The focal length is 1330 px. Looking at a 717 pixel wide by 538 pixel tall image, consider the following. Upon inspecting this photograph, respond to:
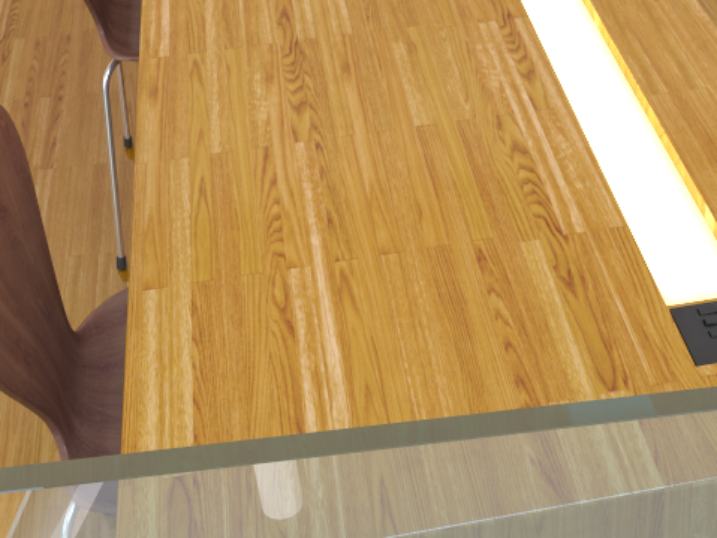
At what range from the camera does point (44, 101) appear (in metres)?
2.94

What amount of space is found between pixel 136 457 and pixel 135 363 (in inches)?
13.4

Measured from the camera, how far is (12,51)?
10.3 feet

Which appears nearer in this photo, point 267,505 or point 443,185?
point 267,505

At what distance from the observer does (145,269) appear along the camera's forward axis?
1.41 meters

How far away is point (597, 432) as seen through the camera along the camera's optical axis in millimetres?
943

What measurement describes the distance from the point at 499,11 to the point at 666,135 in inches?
15.1

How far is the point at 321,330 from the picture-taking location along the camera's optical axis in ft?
4.29

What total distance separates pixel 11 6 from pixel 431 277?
226 centimetres

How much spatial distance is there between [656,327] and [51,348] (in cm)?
69

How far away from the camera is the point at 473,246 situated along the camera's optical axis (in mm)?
1389

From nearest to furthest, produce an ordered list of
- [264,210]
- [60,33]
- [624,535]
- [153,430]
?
[624,535]
[153,430]
[264,210]
[60,33]

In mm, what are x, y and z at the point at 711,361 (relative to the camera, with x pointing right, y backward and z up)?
(330, -1221, -88)

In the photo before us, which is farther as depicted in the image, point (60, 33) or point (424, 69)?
point (60, 33)

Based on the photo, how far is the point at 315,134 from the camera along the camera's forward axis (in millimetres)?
1592

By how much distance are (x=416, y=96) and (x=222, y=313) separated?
44 cm

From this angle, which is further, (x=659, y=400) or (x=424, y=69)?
(x=424, y=69)

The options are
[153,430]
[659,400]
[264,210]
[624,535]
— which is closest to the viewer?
[659,400]

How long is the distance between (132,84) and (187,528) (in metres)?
2.10

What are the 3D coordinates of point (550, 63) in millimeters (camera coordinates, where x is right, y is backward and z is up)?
(244, -1675, 262)

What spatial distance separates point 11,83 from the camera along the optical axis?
9.89 ft

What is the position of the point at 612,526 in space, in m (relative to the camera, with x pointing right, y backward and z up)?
(0.19, -1.01, -0.20)

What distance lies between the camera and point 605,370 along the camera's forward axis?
1.22 metres
